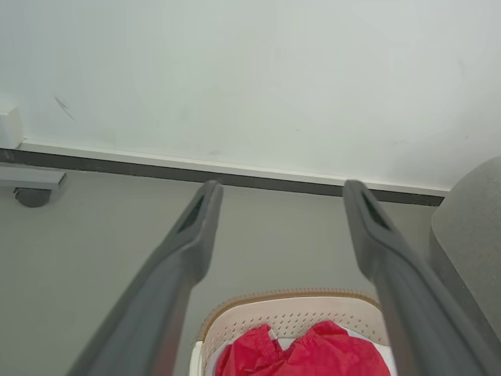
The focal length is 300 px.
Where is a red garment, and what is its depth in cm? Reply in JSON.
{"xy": [328, 353], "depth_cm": 41.8}
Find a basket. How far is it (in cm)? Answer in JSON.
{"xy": [287, 309], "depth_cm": 45.7}
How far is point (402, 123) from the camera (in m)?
0.780
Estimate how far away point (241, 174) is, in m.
0.818
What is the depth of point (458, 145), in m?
0.837
